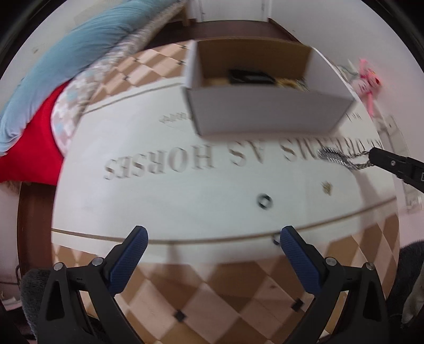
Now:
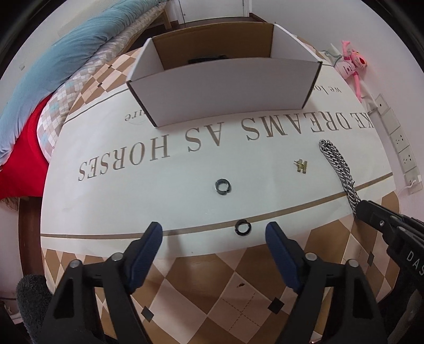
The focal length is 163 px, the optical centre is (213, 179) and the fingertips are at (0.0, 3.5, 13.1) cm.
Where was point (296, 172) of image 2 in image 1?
[323, 193]
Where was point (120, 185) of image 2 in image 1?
[156, 190]
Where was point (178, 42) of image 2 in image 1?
[222, 50]
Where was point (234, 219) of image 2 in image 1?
[271, 231]
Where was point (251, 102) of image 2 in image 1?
[291, 124]
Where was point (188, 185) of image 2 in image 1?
[232, 197]
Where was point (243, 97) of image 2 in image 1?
[286, 120]
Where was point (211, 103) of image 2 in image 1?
[258, 121]
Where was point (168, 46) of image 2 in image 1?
[210, 52]
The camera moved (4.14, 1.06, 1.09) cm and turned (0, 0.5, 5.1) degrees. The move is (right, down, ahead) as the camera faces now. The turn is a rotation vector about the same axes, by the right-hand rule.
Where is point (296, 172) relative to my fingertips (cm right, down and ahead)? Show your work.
Same point in image 1: (323, 193)
Lens distortion: too large to triangulate
Depth ≈ 13.9 cm
Right of the camera ≈ 7.8 cm
Down from the camera ≈ -0.7 cm
From the fingertips = (right, down, depth) − fingertips = (7.8, -0.7, 13.9) − (0.0, 3.5, 13.1) = (7.8, -4.2, 0.8) cm
Between the fingers? no
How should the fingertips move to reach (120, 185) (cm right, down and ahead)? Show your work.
Same point in image 1: (156, 190)
Lens distortion: too large to triangulate
Depth ≈ 15.5 cm
Right of the camera ≈ -10.0 cm
Down from the camera ≈ 0.6 cm
From the fingertips = (right, down, depth) − fingertips = (-10.0, 0.6, 15.5) − (0.0, 3.5, 13.1) = (-10.0, -2.9, 2.4) cm
Between the fingers? no
